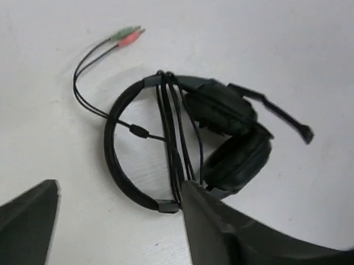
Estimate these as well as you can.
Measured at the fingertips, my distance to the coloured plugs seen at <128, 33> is 303 mm.
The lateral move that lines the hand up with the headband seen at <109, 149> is 26 mm left.
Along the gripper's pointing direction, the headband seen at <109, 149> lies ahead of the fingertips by 154 mm.
